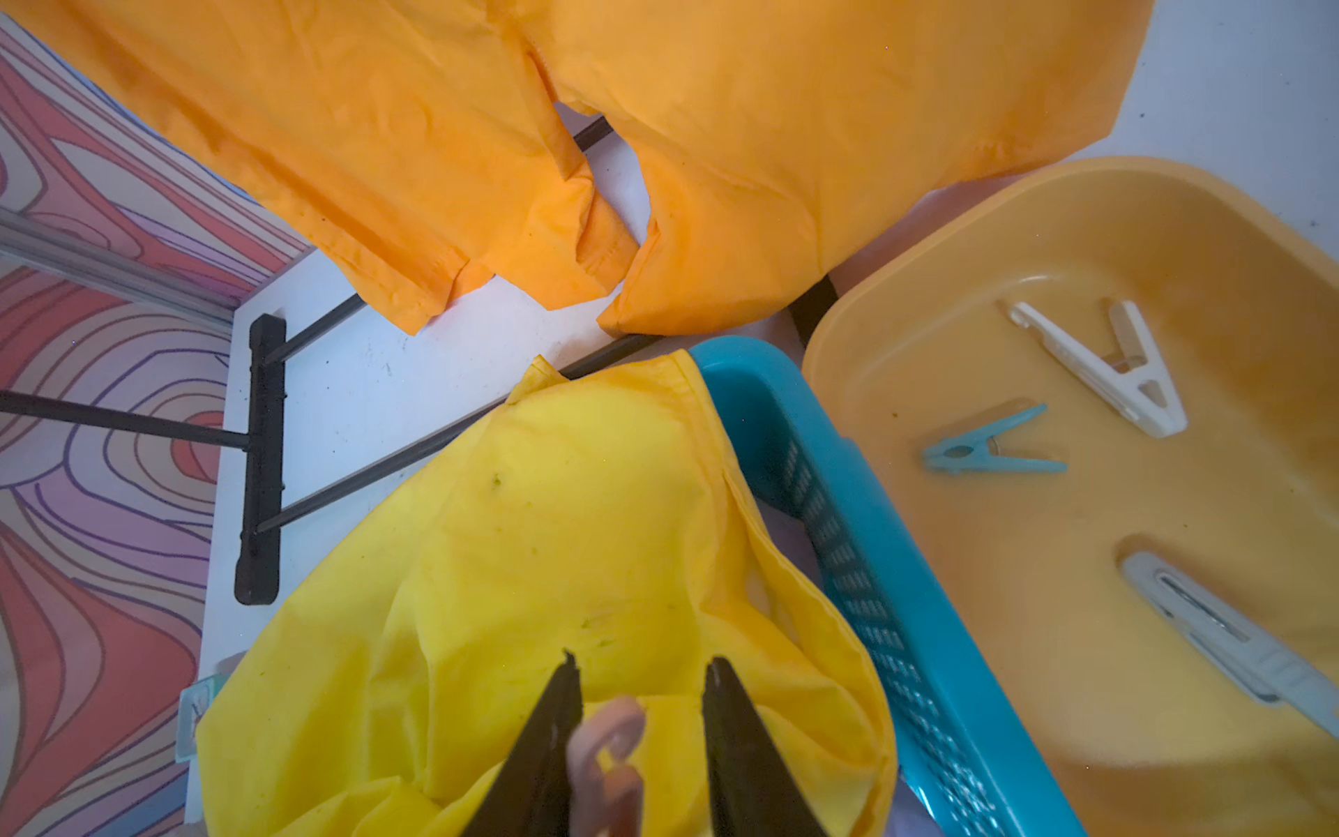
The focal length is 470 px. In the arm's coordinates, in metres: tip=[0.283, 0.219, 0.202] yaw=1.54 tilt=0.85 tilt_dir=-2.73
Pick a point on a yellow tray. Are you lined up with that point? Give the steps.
Yellow tray: at (1169, 757)
Where the gripper would land if lowered straight down: (650, 685)
Gap right in the image: about 0.137 m
Gap up in the image: about -0.044 m
Image right, in the arm's axes = (cos(yaw), sin(yaw)) = (cos(1.54), sin(1.54)) = (0.031, 1.000)
Image up, in the arm's axes = (-sin(yaw), cos(yaw)) = (-1.000, 0.031)
Move = gap right * image right + gap up * image up = 0.137 * (0.031, 1.000) + (-0.044) * (-1.000, 0.031) = (0.048, 0.136) m
Target = tip + move = (0.283, 0.219) + (0.048, 0.136) = (0.331, 0.355) m
Distance to move = sqrt(0.048^2 + 0.136^2) = 0.144 m
Lined up (within 0.02 m)? 0.144 >= 0.02, so no
